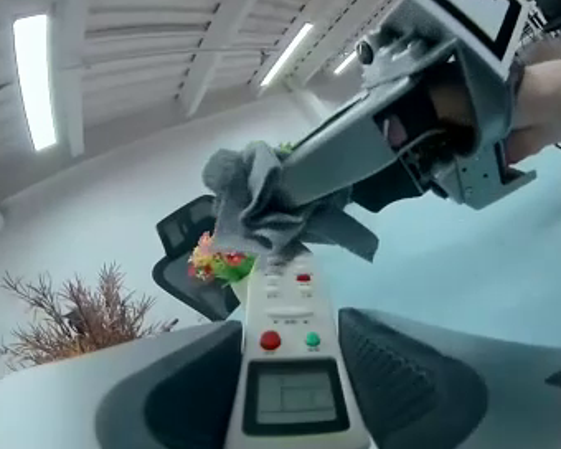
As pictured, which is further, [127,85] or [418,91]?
[127,85]

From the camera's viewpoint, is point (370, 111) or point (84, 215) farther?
point (84, 215)

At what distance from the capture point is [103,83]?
2.181 metres

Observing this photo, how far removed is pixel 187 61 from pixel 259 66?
5.354ft

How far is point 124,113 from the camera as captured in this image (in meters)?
2.855

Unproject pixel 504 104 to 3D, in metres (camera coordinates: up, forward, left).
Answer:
(0.058, 0.091, -0.114)

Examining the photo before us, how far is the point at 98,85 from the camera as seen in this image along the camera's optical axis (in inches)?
84.47

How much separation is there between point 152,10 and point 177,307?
10.259 ft

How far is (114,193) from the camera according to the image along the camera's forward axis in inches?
106.44

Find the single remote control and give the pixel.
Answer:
[287,306]

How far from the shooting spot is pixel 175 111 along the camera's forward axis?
3.362m

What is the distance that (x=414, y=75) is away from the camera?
0.101 meters

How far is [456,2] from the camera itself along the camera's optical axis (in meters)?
0.075

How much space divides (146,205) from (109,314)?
115.35 inches

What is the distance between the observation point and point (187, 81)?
309.1 centimetres

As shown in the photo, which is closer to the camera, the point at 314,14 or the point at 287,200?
the point at 287,200

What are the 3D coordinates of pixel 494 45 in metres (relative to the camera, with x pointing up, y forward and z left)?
(0.085, 0.079, -0.105)

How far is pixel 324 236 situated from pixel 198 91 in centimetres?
367.1
